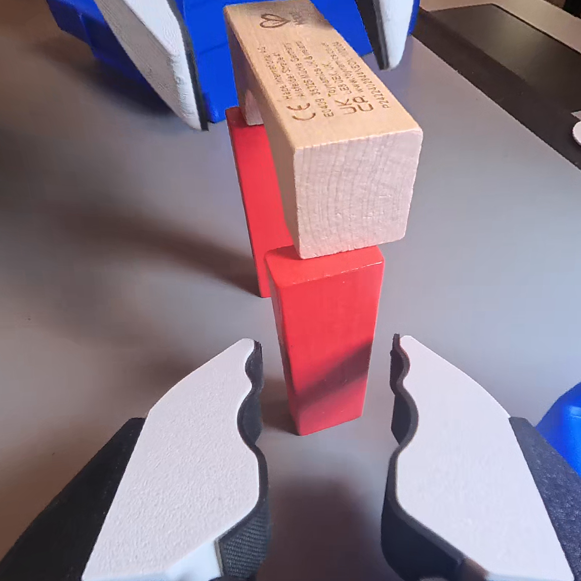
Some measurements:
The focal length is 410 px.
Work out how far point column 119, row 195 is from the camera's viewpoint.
0.305 meters
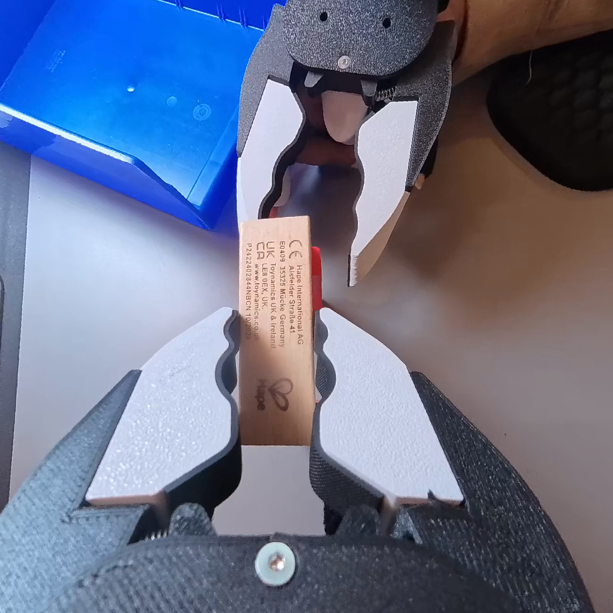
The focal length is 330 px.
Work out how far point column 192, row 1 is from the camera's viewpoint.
0.321 meters
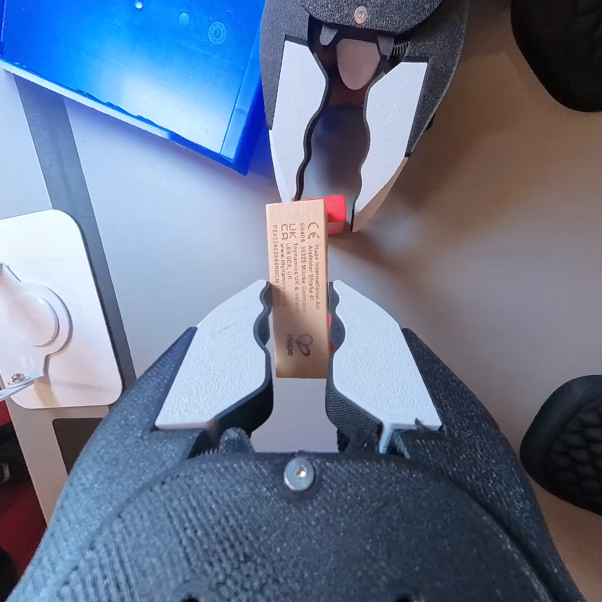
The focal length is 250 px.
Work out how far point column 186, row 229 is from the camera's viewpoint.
0.256 meters
